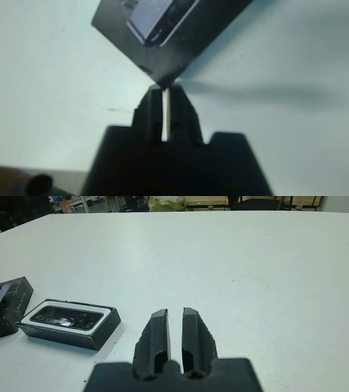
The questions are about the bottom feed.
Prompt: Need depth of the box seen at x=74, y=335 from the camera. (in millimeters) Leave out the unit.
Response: 181

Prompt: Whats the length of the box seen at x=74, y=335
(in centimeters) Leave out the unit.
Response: 10.7

